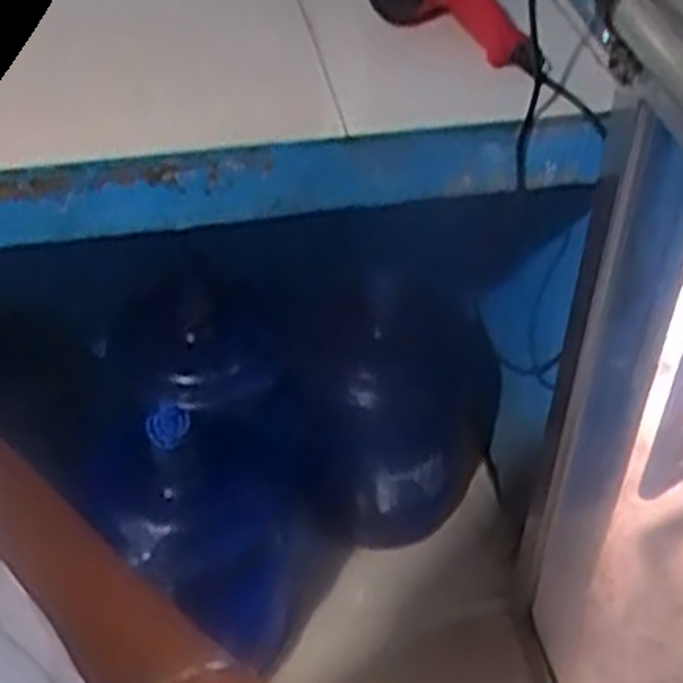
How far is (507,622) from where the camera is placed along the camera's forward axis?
154.7cm

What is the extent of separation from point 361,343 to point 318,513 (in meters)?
0.281

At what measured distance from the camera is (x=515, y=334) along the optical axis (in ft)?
4.704

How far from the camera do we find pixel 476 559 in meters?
1.654

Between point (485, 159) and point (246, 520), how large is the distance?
0.592 meters

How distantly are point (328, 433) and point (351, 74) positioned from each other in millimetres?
551

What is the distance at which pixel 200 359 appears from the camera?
4.868 feet

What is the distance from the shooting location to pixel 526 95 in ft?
3.458

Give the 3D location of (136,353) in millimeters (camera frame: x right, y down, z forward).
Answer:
(-288, 18, 1500)

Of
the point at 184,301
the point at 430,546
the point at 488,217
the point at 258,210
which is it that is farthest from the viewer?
the point at 430,546

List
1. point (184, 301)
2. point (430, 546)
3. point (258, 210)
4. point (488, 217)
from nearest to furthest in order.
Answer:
1. point (258, 210)
2. point (488, 217)
3. point (184, 301)
4. point (430, 546)

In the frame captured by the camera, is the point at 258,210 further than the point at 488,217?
No

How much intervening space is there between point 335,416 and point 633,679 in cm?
62.7

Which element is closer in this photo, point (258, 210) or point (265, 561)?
point (258, 210)

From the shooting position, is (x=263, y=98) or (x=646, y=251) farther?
(x=263, y=98)

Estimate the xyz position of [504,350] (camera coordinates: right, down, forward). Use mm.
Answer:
(230, 12, 1473)

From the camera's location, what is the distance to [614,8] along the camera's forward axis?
92.1cm

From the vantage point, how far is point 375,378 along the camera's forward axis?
4.823 feet

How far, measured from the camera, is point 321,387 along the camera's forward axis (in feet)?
4.901

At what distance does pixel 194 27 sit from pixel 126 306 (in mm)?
376

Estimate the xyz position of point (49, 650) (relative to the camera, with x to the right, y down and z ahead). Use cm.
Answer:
(-9.3, 9.9, 33.7)

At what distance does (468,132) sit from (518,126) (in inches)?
2.32

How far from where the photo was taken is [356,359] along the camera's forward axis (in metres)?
1.461
